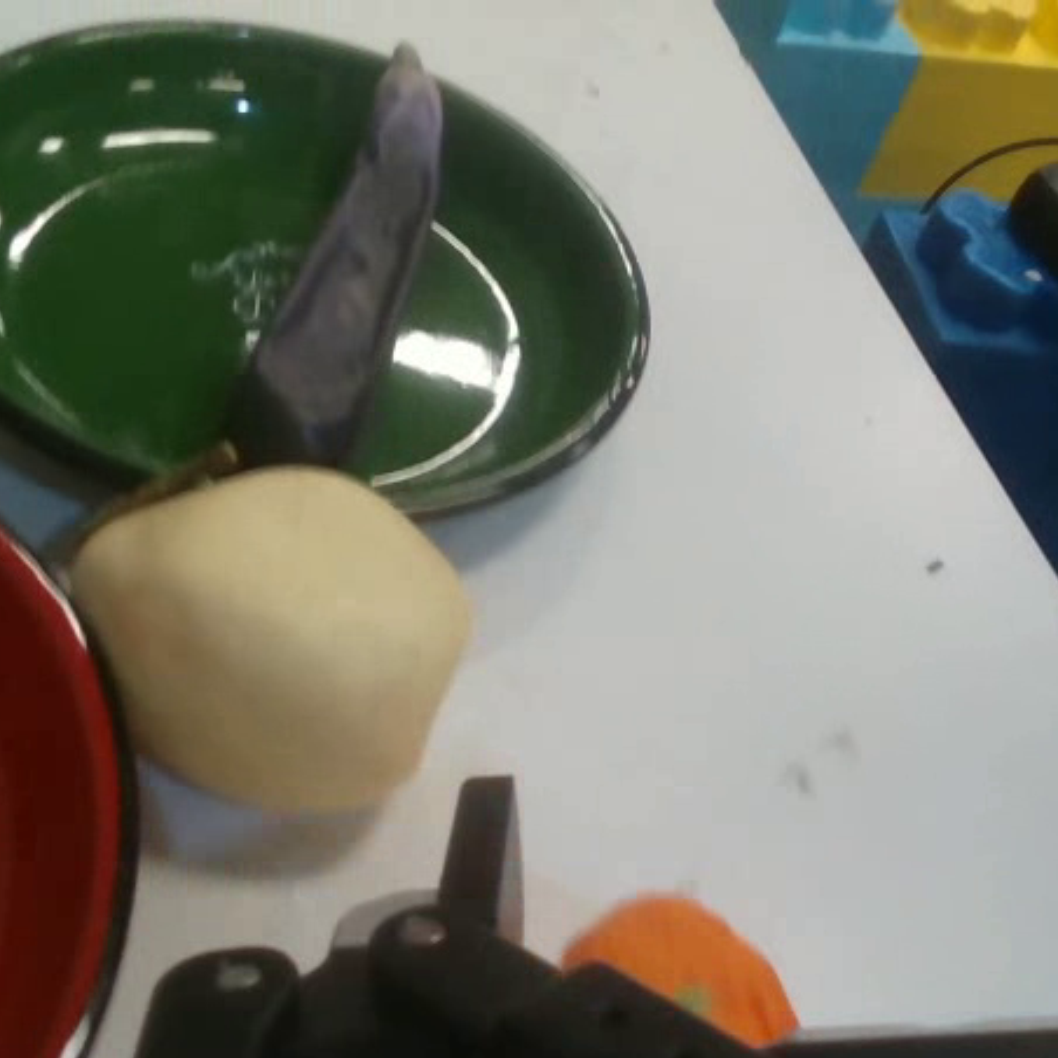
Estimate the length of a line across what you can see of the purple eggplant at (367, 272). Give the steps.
Actual size: about 3.1 cm
Endpoints: (309, 249), (408, 289)
Size in the image = sqrt((408 - 309)^2 + (289 - 249)^2) = 107 px
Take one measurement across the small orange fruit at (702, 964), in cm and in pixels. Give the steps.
Actual size: about 4.3 cm
Endpoints: (597, 920), (791, 1002)
Size in the image = sqrt((791 - 597)^2 + (1002 - 920)^2) = 211 px
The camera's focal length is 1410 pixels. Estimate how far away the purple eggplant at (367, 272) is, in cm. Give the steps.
Depth = focal length * actual size / size in the image = 1410 * 3.1 / 107 = 40.9 cm
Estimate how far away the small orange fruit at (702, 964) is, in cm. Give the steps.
Depth = focal length * actual size / size in the image = 1410 * 4.3 / 211 = 28.7 cm
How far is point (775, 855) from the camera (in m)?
0.368
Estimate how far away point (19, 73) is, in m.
0.443
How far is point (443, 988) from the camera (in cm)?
12.0
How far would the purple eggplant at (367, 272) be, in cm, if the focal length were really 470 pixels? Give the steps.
Depth = focal length * actual size / size in the image = 470 * 3.1 / 107 = 13.6 cm
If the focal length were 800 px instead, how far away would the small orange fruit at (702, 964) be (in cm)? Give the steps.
Depth = focal length * actual size / size in the image = 800 * 4.3 / 211 = 16.3 cm
